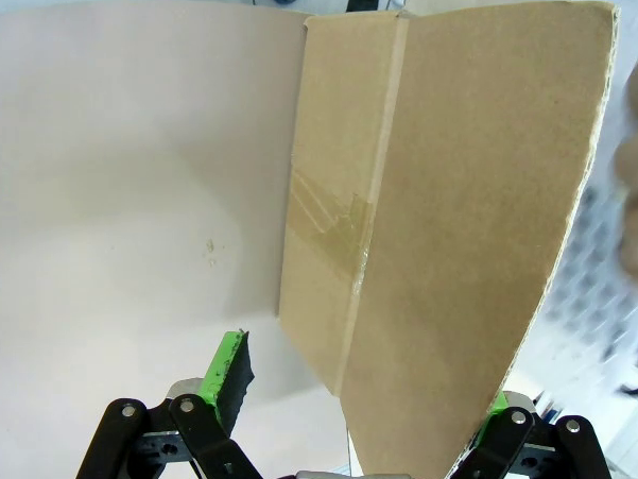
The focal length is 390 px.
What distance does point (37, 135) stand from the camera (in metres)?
0.184

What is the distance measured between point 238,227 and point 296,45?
0.461 feet

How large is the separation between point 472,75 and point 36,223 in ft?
0.840

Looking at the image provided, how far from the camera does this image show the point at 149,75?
0.208 meters

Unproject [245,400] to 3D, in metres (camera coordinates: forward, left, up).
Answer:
(0.371, 0.077, -0.167)

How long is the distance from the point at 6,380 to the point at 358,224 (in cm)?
30.2

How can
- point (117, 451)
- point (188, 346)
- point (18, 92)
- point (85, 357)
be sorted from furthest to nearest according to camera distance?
point (188, 346) > point (85, 357) > point (18, 92) > point (117, 451)

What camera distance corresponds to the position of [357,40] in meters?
0.189

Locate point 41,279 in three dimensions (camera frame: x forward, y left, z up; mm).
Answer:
(218, 193, -26)

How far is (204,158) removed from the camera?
0.251 m

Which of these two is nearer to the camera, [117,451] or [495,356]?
[117,451]

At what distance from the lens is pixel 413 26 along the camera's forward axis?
0.466 ft

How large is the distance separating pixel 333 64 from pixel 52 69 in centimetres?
17.1

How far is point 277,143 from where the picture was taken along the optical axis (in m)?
0.274

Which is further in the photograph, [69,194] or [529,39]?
[69,194]

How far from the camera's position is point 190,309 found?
293 millimetres

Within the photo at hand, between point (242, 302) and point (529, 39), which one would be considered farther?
point (242, 302)

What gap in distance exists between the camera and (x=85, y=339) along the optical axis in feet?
0.829

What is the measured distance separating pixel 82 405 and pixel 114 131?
0.234 metres

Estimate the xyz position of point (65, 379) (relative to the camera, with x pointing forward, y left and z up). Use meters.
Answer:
(0.254, 0.210, -0.114)

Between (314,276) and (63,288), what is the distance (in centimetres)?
18.2

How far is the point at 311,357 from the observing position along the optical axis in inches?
11.14

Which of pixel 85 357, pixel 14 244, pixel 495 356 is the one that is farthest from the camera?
pixel 85 357
